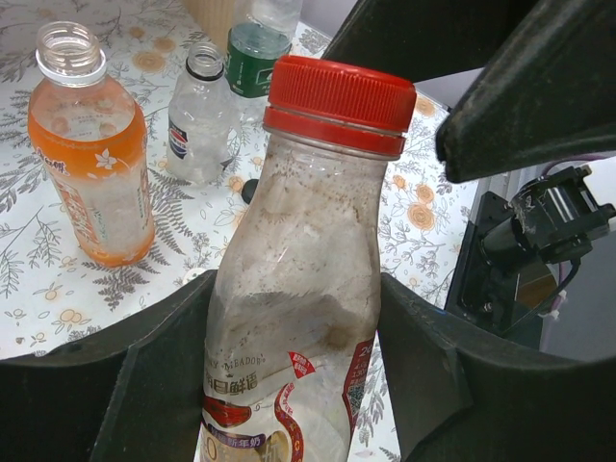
**Question:** Does pixel (x=428, y=324) appear closer to the camera than pixel (x=213, y=303) in this picture? Write 1 for yes and 0 for no.
**Answer:** 1

**Question:** What distance is pixel (x=95, y=23) from the camera at? A rough figure will do.
**Answer:** Somewhere near 484 millimeters.

**Question:** Which has more distance from the camera: pixel (x=371, y=339) or pixel (x=615, y=346)?
**Answer:** Pixel (x=615, y=346), by depth.

**Question:** Is it pixel (x=551, y=24) or pixel (x=64, y=30) that's closer to the camera?
**Answer:** That would be pixel (x=551, y=24).

